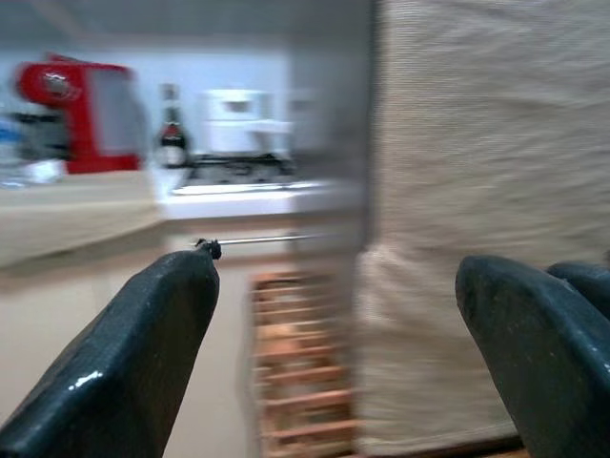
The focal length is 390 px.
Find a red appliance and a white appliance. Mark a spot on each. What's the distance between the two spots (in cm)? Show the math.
Red appliance: at (91, 93), depth ≈ 90.9 cm
White appliance: at (240, 129), depth ≈ 97.2 cm
Offset in the image plane ≈ 35.0 cm
Depth offset = 97.2 - 90.9 = 6.3 cm
Distance = √(offset in the image plane² + depth offset²) = √(35.0² + 6.3²) = 35.6 cm
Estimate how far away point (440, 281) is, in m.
0.328
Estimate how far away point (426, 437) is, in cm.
39.7
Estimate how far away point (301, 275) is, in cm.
77.2
